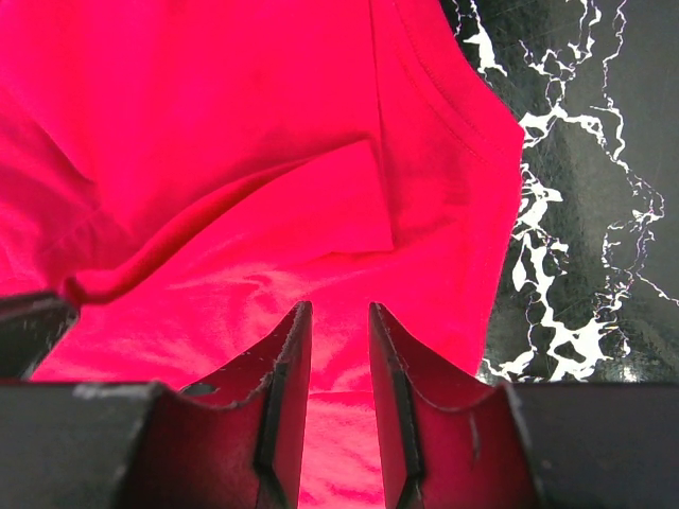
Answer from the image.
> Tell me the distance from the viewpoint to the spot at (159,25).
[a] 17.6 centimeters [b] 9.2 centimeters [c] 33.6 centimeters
[a]
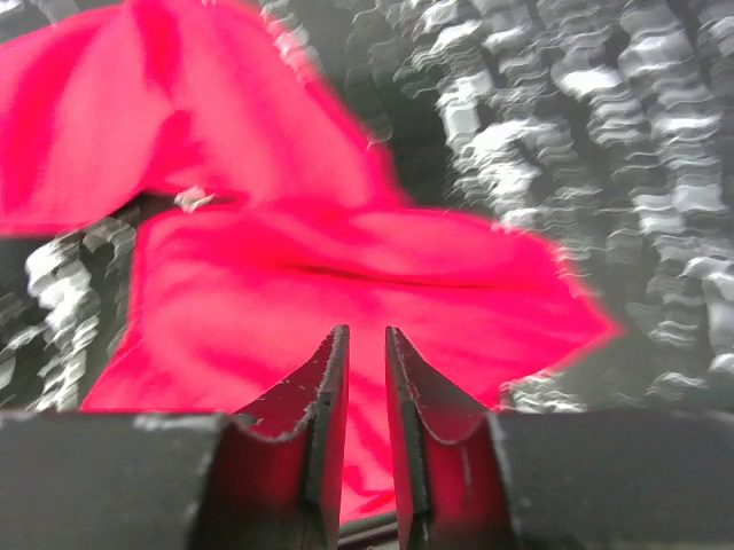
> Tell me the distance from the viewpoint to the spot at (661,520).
3.0 centimeters
